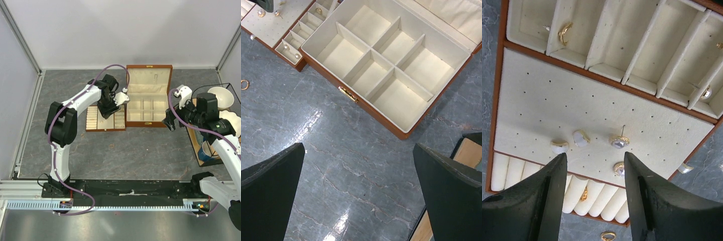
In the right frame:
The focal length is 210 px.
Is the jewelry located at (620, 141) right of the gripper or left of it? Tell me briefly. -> Pretty sure it's right.
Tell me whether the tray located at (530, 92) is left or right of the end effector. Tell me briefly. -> Left for the tray located at (530, 92).
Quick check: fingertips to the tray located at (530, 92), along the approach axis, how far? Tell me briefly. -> 3.0 cm in the pointing direction.
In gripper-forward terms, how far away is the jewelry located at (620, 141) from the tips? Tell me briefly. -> Something like 1.5 cm.
